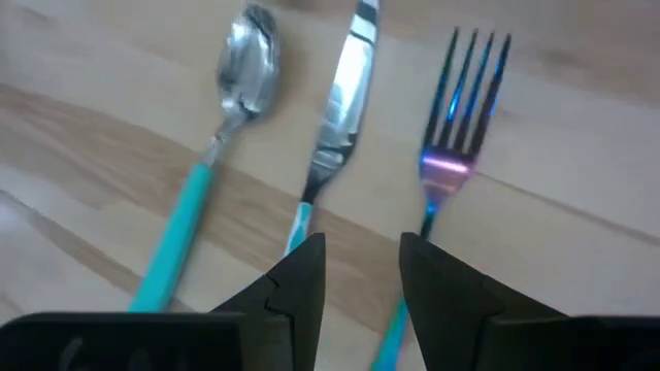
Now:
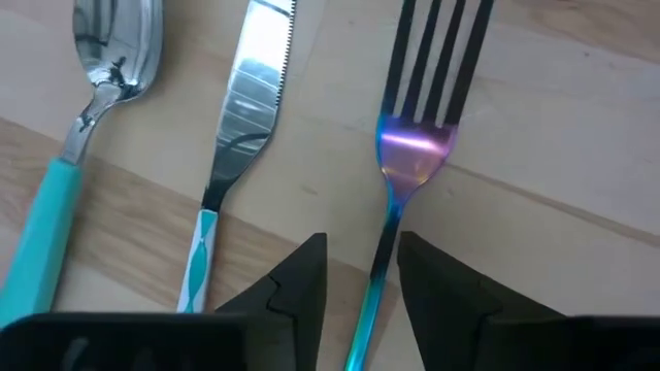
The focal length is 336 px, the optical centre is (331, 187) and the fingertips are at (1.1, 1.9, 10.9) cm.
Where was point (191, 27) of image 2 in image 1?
[298, 76]
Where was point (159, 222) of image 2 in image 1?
[267, 211]
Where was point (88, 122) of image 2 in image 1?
[219, 137]
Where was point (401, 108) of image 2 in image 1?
[438, 138]
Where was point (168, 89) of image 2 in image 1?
[279, 117]
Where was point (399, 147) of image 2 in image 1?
[435, 167]
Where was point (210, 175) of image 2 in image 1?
[308, 177]
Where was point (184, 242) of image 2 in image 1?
[285, 227]
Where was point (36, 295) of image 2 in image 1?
[174, 261]
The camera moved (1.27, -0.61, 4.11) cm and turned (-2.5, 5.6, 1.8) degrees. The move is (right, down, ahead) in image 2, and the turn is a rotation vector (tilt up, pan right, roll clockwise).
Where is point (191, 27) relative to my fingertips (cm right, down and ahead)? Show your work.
Same point in image 1: (298, 76)
Lens distortion: small
Without the rotation = (298, 76) rotated by (2.5, -5.6, -1.8) degrees = (260, 59)
Disparity in x = 260 - 191 = 69 px
Pixels from centre = 260 - 331 = -71 px
Depth = (focal length * move right - pixels from centre * move ahead) / disparity = (336 * 1.27 - (-71) * 4.11) / 69 = (426.72 - (-291.81)) / 69 = 718.53 / 69 = 10.4 cm
Right of the camera = (x - centre x) * depth / focal length = (191 - 331) * 10.4 / 336 = -4.3 cm
Down from the camera = (y - centre y) * depth / focal length = (27 - 187) * 10.4 / 336 = -5.0 cm
From the fingertips = (right, down, depth) - fingertips = (-4.3, -5.0, 10.4) - (1.1, 1.9, 10.9) = (-5.4, -6.9, -0.5) cm
If I closed now, would that point be between the fingertips? no
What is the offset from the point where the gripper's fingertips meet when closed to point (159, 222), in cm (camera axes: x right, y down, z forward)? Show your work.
Same point in image 1: (267, 211)
Lens distortion: small
Without the rotation = (267, 211) rotated by (2.5, -5.6, -1.8) degrees = (233, 199)
Disparity in x = 233 - 159 = 74 px
Pixels from centre = 233 - 331 = -98 px
Depth = (focal length * move right - pixels from centre * move ahead) / disparity = (336 * 1.27 - (-98) * 4.11) / 74 = (426.72 - (-402.78)) / 74 = 829.5 / 74 = 11.2 cm
Right of the camera = (x - centre x) * depth / focal length = (159 - 331) * 11.2 / 336 = -5.7 cm
Down from the camera = (y - centre y) * depth / focal length = (222 - 187) * 11.2 / 336 = 1.2 cm
From the fingertips = (right, down, depth) - fingertips = (-5.7, 1.2, 11.2) - (1.1, 1.9, 10.9) = (-6.8, -0.7, 0.3) cm
If I closed now, would that point be between the fingertips? no
